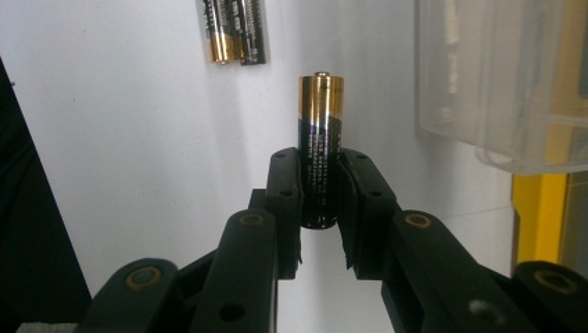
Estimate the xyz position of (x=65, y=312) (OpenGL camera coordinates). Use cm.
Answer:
(-15.4, -9.9, -20.2)

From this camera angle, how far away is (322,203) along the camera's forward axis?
0.091 m

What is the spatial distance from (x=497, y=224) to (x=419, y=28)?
14.7 centimetres

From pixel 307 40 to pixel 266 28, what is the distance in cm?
2.3

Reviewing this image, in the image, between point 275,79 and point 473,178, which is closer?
point 275,79

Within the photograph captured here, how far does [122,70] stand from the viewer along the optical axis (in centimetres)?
16.5

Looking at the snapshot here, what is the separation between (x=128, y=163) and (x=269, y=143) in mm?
85

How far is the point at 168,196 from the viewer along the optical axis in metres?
0.187

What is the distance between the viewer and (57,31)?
157 mm

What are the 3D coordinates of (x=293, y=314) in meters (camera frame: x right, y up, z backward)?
(0.000, -0.108, -0.220)

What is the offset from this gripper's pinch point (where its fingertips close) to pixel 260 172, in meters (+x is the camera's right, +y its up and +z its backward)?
(-0.030, 0.003, -0.076)

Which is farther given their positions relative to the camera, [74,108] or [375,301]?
[375,301]

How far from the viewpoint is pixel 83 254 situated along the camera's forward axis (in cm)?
19.2

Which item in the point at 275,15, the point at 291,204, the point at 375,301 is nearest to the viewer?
the point at 291,204

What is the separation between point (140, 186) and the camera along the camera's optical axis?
0.602ft

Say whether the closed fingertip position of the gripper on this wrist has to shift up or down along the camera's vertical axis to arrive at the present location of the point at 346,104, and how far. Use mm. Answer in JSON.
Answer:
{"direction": "up", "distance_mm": 44}

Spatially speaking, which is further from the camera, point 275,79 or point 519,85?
point 275,79

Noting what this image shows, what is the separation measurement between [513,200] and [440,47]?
0.116 metres

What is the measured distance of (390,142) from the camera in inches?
7.53

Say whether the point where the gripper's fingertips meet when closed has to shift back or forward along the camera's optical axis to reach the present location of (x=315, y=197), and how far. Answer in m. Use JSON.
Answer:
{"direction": "back", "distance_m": 0.022}

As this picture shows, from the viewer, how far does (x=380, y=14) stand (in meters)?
0.171

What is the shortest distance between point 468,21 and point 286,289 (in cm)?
20.7

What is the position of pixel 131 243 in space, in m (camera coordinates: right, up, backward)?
(-0.104, -0.050, -0.193)

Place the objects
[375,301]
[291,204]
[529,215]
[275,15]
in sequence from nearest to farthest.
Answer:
1. [291,204]
2. [275,15]
3. [529,215]
4. [375,301]

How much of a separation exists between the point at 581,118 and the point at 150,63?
0.766 feet

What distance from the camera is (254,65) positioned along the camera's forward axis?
0.171 meters

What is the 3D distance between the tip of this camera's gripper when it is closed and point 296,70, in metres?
0.088
